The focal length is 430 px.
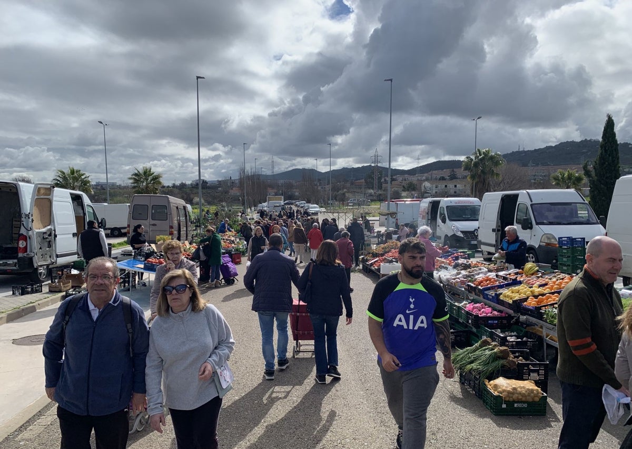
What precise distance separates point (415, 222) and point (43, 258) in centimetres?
2188

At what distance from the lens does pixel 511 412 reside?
181 inches

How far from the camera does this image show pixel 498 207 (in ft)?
49.9

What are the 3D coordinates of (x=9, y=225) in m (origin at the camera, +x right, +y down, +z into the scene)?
(-9.08, 0.03, 12.73)

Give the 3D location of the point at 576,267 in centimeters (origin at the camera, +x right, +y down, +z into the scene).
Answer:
(557, 91, 917)

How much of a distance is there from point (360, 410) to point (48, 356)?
314cm

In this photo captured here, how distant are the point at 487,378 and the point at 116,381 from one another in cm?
406

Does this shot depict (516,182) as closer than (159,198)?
No

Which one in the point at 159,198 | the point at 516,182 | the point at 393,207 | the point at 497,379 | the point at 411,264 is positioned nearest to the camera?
the point at 411,264

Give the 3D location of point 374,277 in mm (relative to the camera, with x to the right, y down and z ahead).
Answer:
(1997, 1809, 14617)

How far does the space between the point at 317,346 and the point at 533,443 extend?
2.53 metres

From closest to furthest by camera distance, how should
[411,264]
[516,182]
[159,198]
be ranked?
[411,264] → [159,198] → [516,182]

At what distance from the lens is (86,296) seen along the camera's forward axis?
3.01 metres

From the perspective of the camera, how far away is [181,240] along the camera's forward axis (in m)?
20.0

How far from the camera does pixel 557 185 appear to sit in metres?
40.0

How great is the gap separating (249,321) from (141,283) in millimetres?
5793

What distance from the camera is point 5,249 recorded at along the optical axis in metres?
11.8

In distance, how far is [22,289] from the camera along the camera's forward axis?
10641mm

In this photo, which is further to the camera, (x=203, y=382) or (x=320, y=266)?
(x=320, y=266)

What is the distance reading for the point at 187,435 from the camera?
3094mm

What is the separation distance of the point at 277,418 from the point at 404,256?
2355 mm

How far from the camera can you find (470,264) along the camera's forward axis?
10422mm

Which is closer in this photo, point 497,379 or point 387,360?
point 387,360
